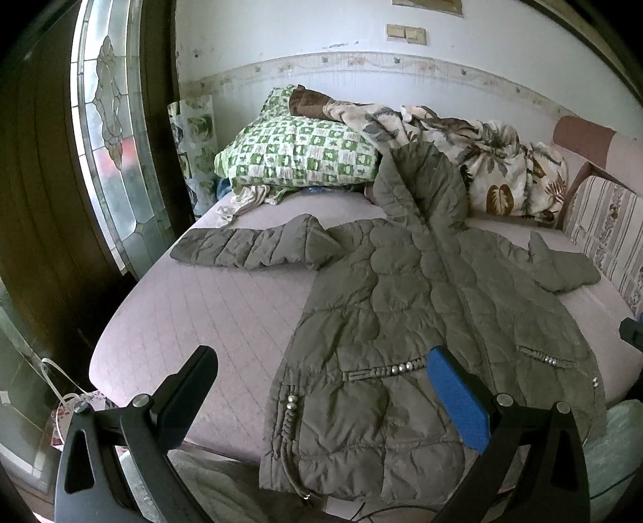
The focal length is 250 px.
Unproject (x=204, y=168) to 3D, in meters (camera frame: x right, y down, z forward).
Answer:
(-0.503, -0.467, 0.916)

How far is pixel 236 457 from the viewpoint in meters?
0.216

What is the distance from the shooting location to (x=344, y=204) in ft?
2.437

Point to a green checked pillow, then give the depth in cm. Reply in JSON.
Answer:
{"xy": [297, 153], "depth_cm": 67.7}

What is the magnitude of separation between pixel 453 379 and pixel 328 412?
19.1 centimetres

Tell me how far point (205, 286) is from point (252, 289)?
0.102 meters

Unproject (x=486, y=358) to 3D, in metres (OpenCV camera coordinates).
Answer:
(0.222, 0.111, 0.263)

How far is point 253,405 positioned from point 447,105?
1.179 m

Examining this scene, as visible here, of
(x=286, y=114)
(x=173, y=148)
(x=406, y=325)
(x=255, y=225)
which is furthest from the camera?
(x=173, y=148)

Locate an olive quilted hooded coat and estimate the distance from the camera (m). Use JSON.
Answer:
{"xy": [422, 306], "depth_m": 0.351}

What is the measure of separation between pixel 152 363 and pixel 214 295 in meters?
0.173

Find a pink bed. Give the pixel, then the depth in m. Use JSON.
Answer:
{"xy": [209, 306], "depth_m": 0.406}

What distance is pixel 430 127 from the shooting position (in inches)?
28.73

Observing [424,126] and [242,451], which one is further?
[424,126]

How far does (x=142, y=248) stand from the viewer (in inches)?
32.64

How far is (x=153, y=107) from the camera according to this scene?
2.251ft

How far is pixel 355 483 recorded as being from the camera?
177 mm

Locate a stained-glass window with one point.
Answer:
(109, 121)

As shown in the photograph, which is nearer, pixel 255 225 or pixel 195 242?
pixel 195 242

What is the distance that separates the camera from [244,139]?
0.732 metres

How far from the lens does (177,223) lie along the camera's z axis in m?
1.010
